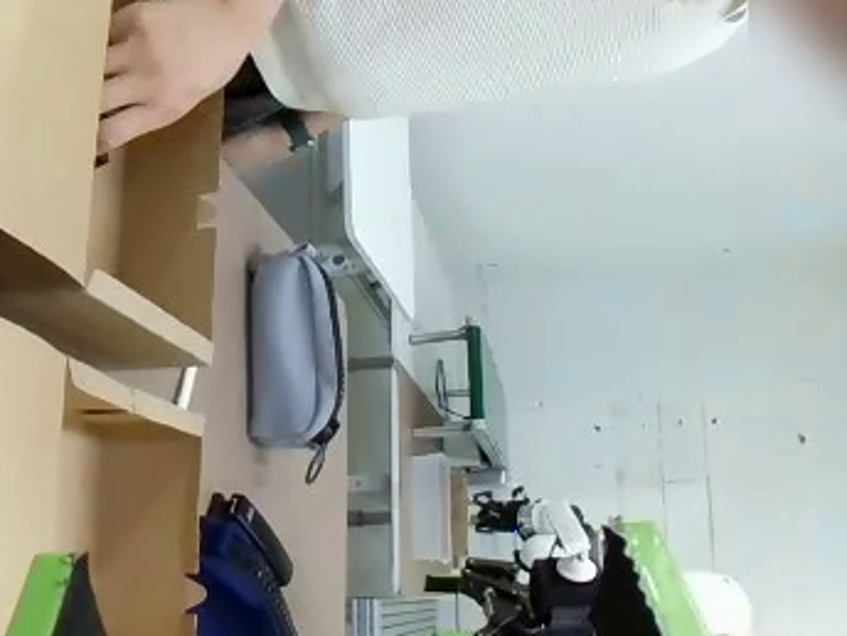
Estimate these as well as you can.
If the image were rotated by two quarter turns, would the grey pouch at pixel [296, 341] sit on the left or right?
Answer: right
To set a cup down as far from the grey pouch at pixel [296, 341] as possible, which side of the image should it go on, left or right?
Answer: right
